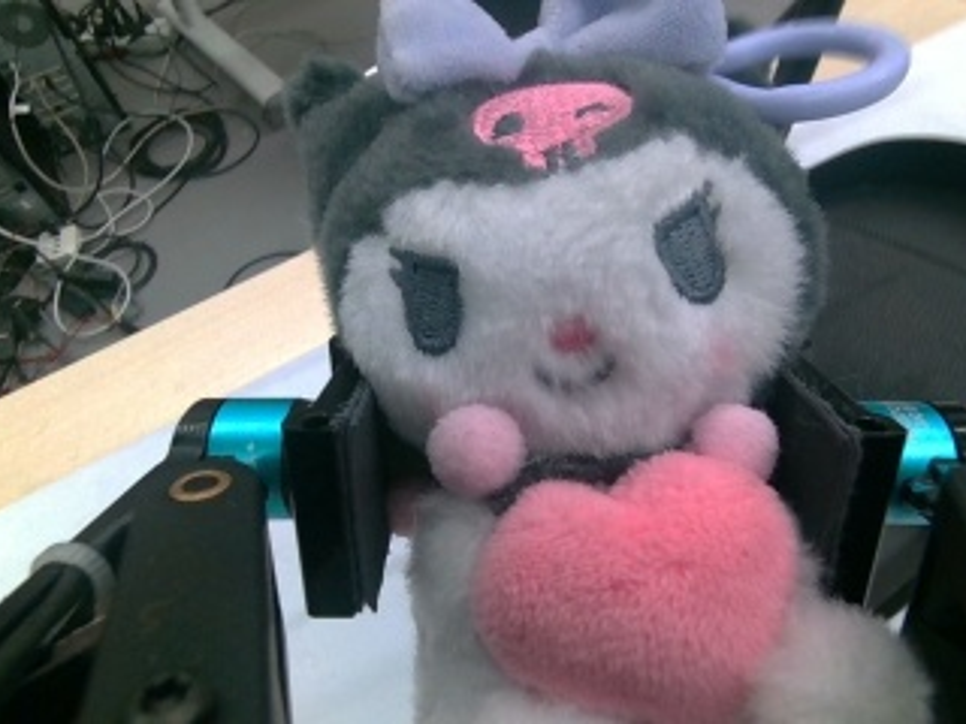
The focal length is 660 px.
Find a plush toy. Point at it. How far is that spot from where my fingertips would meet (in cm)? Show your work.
Where the fingertips would meet: at (560, 405), depth ≈ 11.4 cm
Plush toy: at (569, 224), depth ≈ 7.8 cm
Ahead = object depth − fingertip depth = 7.8 − 11.4 = -3.6 cm
Right of the fingertips ≈ -0.2 cm
Down from the fingertips ≈ -2.4 cm
Distance = √(ahead² + right² + down²) = √((-3.6)² + (-0.2)² + (-2.4)²) = 4.3 cm
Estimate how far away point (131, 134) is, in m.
1.377
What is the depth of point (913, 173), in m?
0.321
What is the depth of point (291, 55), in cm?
149.2
